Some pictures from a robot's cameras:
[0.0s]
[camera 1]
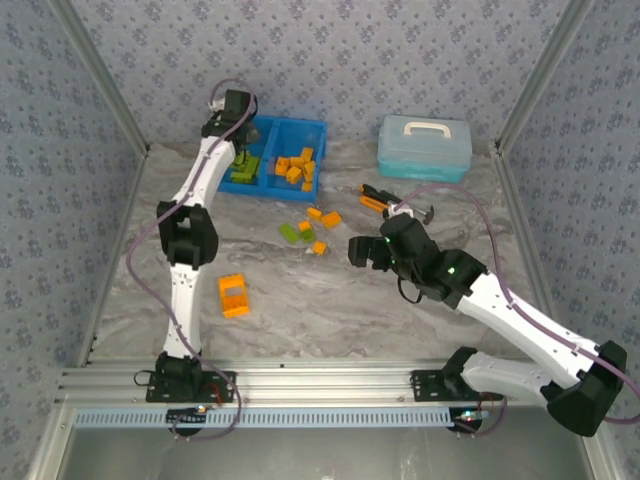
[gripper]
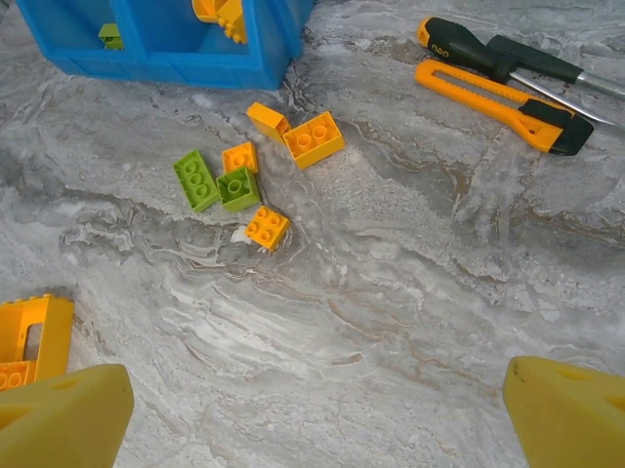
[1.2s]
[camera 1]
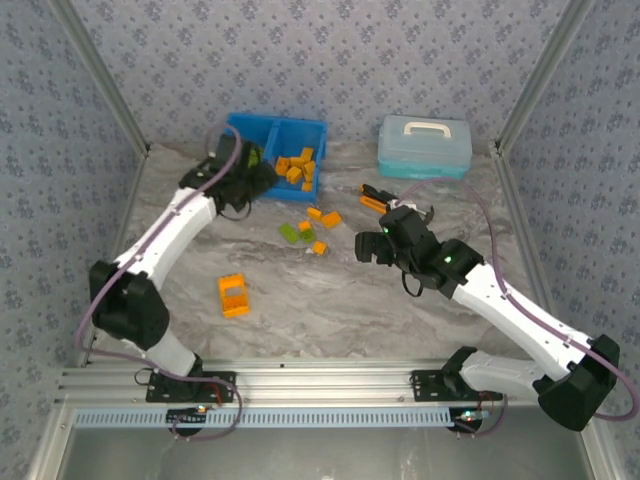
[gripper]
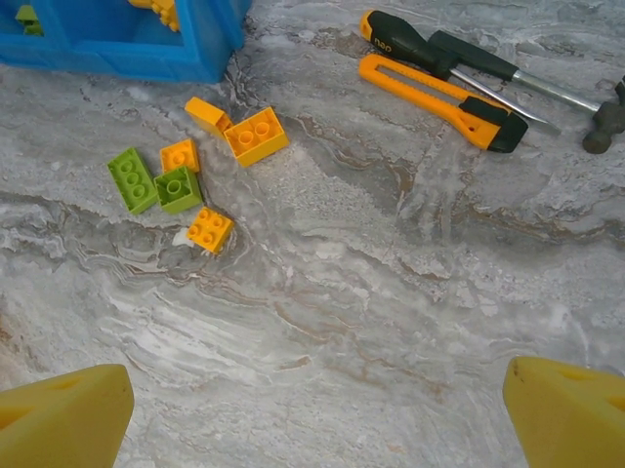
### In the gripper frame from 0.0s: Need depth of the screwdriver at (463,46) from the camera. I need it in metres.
0.330

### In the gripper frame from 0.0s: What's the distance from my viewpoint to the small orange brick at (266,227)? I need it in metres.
0.342

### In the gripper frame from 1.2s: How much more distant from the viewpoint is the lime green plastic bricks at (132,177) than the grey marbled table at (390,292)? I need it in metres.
0.068

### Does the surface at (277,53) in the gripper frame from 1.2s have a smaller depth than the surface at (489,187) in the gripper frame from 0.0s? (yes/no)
no

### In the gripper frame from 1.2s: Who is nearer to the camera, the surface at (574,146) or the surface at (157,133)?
surface at (574,146)

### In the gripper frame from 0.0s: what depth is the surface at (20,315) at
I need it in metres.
0.381

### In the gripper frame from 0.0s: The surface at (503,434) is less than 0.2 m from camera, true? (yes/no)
no

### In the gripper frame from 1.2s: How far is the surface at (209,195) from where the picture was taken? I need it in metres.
0.348

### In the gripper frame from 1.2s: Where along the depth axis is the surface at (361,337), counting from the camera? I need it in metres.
0.286

